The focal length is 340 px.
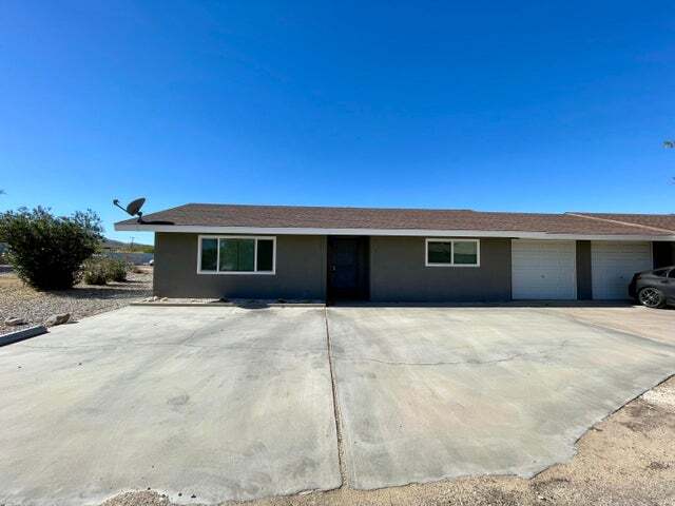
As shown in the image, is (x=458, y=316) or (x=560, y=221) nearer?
(x=458, y=316)

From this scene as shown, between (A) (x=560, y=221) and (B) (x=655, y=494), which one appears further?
(A) (x=560, y=221)

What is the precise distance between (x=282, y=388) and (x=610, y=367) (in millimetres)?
4721

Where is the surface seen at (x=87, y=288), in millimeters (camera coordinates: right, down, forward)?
(-10646, 1502, 14266)

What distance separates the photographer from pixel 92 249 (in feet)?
45.5

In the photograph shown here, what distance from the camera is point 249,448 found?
9.19ft

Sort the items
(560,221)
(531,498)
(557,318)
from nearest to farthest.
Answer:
(531,498), (557,318), (560,221)

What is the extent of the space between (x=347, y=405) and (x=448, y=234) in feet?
27.7

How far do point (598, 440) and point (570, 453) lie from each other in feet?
1.47

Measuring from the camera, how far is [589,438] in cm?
302

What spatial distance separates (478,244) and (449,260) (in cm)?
118

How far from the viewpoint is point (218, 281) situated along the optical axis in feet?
36.0

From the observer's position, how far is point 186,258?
11.0 metres

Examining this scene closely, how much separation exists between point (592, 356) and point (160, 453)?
20.2 ft

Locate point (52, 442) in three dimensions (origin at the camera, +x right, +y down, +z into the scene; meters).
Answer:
(-2.44, 1.62, 2.87)

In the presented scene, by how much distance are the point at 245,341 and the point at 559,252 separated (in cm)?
1167

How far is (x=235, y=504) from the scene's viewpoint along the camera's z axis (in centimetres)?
219

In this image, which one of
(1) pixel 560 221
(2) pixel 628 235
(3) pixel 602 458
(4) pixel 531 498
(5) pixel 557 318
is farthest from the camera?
(1) pixel 560 221

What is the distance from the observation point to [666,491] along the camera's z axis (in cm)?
233

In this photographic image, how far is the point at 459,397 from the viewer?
3.82 metres

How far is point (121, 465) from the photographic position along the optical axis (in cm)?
257

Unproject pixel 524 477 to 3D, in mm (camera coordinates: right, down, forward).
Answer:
(1379, 1651, 2473)

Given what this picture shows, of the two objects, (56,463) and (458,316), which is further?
(458,316)
